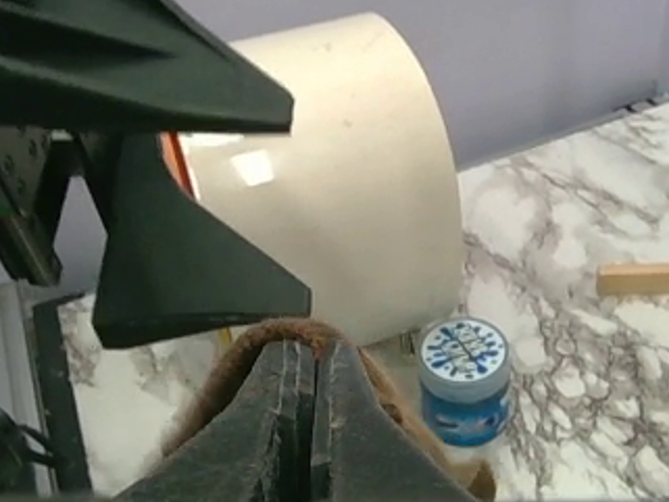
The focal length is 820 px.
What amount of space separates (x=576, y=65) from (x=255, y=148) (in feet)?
1.754

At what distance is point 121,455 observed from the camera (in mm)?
624

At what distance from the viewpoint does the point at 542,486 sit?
0.559 meters

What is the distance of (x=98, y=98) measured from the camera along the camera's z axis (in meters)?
0.200

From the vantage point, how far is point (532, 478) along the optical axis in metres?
0.565

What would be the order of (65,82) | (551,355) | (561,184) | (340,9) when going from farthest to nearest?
(561,184) → (340,9) → (551,355) → (65,82)

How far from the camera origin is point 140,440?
0.633m

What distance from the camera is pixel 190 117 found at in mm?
203

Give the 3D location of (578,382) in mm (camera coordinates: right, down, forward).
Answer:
(188, 101, 624)

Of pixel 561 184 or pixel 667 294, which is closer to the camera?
pixel 667 294

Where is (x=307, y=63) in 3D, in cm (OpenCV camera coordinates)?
(-1.8, -12.3, 53.8)

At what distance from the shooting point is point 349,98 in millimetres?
519

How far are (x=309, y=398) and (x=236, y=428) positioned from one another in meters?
0.015

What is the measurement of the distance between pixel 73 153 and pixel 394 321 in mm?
336

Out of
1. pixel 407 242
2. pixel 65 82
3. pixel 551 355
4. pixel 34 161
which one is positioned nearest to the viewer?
pixel 65 82

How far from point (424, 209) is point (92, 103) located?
13.55 inches

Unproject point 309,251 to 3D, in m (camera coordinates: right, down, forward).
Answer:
(-0.015, 0.000, 0.515)

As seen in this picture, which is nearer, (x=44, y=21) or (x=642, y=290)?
(x=44, y=21)

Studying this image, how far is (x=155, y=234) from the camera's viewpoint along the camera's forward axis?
304 millimetres

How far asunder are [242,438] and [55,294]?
29.53 inches

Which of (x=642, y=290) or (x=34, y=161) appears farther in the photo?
(x=642, y=290)

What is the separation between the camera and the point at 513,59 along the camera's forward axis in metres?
0.865
